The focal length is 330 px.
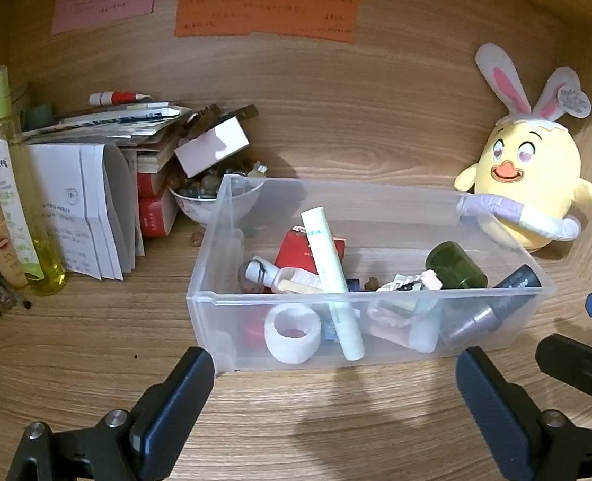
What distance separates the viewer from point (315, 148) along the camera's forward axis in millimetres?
404

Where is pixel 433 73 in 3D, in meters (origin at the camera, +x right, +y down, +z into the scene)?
(0.170, -0.221, 0.355)

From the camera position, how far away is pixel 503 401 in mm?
64

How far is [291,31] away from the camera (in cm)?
32.1

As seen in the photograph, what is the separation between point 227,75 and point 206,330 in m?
0.297

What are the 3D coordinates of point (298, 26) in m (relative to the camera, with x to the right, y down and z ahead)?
(-0.005, -0.248, 0.318)

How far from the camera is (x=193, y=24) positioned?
0.303 metres

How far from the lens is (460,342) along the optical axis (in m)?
0.215

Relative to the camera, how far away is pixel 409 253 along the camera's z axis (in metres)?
0.346

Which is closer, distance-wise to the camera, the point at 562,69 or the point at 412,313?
the point at 412,313

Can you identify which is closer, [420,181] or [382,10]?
[382,10]

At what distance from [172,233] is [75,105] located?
0.226 m

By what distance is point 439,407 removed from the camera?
189 millimetres

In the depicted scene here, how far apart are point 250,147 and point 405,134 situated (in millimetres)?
203

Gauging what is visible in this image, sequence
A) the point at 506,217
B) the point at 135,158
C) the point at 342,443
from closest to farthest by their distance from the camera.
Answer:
1. the point at 342,443
2. the point at 135,158
3. the point at 506,217

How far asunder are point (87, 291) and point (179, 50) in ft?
0.916

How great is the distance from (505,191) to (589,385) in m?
0.304

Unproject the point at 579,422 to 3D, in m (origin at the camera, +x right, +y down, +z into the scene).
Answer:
(0.225, 0.146, 0.154)

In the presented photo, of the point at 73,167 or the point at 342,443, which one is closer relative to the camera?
the point at 342,443

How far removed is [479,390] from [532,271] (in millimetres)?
169

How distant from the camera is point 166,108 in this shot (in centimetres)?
26.1

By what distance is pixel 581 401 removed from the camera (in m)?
0.171

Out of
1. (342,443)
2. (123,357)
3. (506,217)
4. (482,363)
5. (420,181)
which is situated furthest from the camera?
(420,181)
